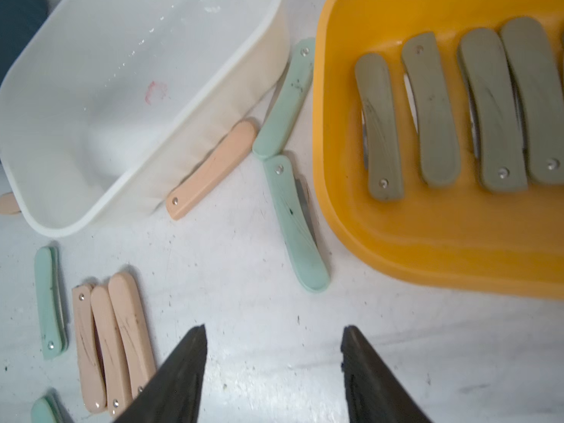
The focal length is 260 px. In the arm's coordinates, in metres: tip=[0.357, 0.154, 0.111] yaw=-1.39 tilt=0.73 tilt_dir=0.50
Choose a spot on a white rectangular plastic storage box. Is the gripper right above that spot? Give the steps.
White rectangular plastic storage box: at (157, 52)
Where the gripper would land: (310, 300)
Offset right in the image ≈ -0.148 m
Offset up in the image ≈ 0.215 m
Image right, in the arm's axes = (cos(yaw), sin(yaw)) = (cos(-1.39), sin(-1.39)) = (0.180, -0.984)
Image up, in the arm's axes = (-sin(yaw), cos(yaw)) = (0.984, 0.180)
Move = offset right * image right + offset up * image up = -0.148 * (0.180, -0.984) + 0.215 * (0.984, 0.180) = (0.185, 0.184) m
Goal = tip + move = (0.357, 0.154) + (0.185, 0.184) = (0.542, 0.338) m
Distance to move = sqrt(0.185^2 + 0.184^2) = 0.261 m
Lined up (within 0.02 m)? 0.261 >= 0.02, so no
